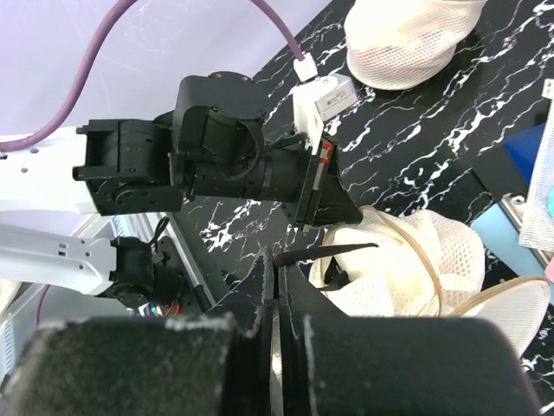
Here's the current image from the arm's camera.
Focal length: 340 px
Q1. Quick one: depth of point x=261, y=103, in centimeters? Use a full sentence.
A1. The depth of point x=261, y=103 is 27 cm.

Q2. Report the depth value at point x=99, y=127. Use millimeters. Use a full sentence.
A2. Point x=99, y=127 sits 271 mm from the camera.

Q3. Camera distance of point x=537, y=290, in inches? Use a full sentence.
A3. Along the camera's viewing axis, point x=537, y=290 is 12 in out.

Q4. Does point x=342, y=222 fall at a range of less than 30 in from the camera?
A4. yes

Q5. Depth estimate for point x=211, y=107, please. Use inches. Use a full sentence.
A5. Seen from the camera, point x=211, y=107 lies at a depth of 10 in.

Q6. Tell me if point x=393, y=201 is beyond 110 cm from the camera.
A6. no

